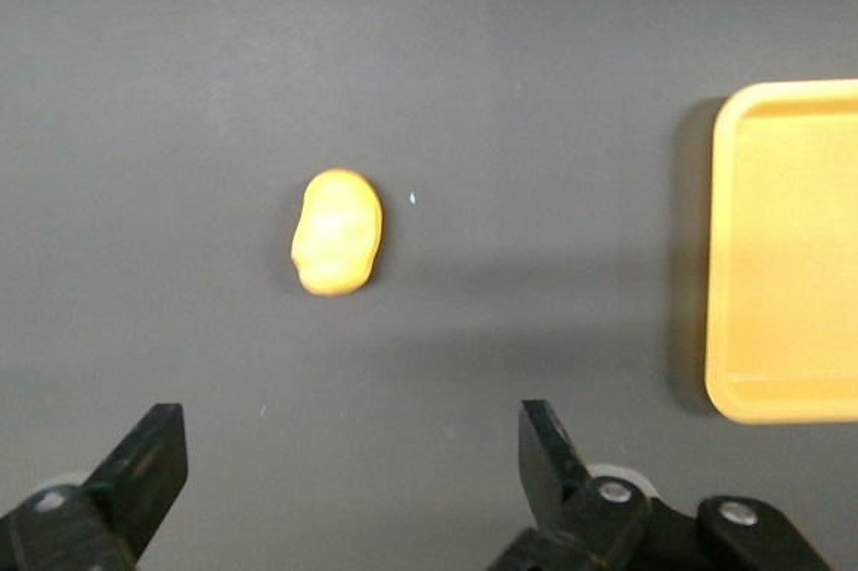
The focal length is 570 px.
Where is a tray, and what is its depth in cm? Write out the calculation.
Position in the image: (784, 201)
Opposite edges: (781, 83), (781, 421)
Span in pixels = 421 - 83 = 338 px
Physical span ≈ 26.5 cm
Distance from the camera = focal length · physical span / span in pixels = 570 · 26.5 / 338 = 44.7 cm
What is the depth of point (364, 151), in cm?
45.6
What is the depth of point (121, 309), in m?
0.475
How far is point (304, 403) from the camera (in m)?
0.484
